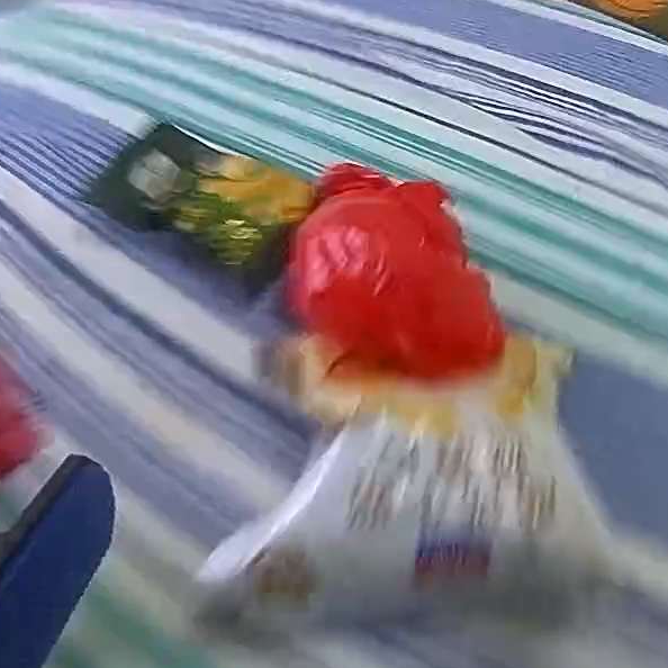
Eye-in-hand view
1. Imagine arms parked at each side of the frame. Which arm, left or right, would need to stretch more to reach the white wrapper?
left
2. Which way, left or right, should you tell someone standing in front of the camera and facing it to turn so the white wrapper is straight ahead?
left
